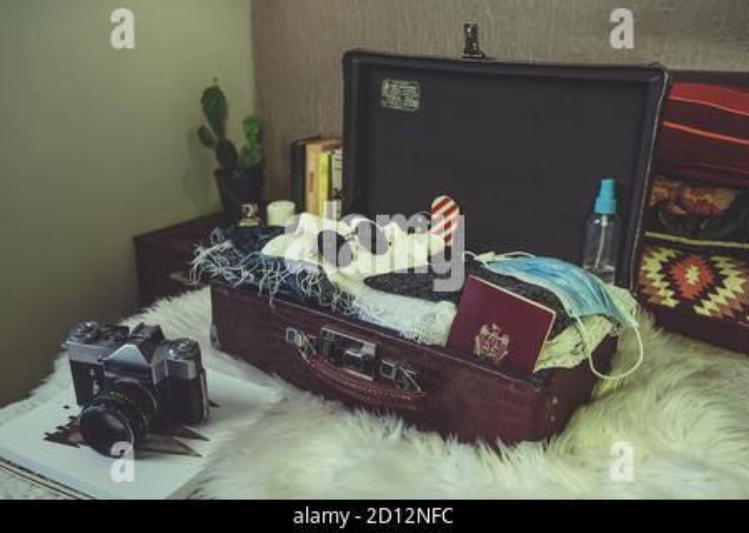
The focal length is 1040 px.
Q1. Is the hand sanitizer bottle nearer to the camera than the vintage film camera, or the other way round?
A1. the vintage film camera

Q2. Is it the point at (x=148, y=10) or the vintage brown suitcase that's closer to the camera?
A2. the vintage brown suitcase

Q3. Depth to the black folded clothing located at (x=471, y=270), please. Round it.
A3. 1.12 m

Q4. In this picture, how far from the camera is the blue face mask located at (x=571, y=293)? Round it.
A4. 1.02 m

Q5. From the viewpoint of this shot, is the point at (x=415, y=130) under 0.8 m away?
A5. no

